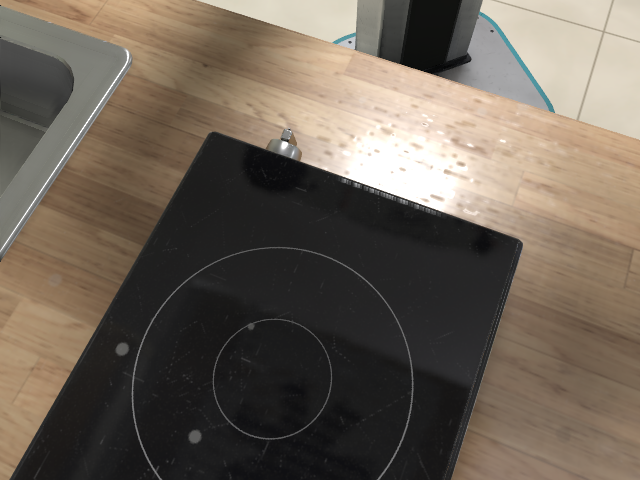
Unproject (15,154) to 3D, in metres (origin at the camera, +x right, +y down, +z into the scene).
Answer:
(-0.408, -0.115, 0.794)

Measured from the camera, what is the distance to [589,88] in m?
1.712

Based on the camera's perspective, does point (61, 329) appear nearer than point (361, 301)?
No

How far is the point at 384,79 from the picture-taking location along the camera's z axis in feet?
2.041

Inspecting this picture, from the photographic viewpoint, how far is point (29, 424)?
491 millimetres

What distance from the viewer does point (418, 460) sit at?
1.357 feet

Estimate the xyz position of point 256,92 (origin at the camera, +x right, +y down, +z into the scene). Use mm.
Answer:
(-66, -154, 619)

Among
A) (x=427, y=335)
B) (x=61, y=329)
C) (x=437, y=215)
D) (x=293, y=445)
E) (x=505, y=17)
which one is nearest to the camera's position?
(x=293, y=445)

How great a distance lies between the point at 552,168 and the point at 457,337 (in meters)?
0.228

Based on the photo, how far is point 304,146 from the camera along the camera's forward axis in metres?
0.592

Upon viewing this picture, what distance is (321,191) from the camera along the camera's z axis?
0.498 m

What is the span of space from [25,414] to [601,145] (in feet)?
1.911

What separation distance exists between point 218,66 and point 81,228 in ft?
0.729

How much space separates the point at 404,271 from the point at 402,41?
0.935 m

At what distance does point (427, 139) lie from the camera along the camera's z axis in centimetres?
59.2

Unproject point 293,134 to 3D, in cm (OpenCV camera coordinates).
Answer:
(-2.4, -9.6, 54.0)

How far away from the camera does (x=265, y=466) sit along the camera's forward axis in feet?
1.358

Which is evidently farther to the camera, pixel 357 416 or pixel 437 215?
pixel 437 215

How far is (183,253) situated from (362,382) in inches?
6.89

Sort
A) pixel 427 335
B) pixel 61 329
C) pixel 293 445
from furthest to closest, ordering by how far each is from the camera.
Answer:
1. pixel 61 329
2. pixel 427 335
3. pixel 293 445

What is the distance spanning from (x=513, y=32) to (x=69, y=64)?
1.509m

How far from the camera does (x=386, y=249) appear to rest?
0.476 m
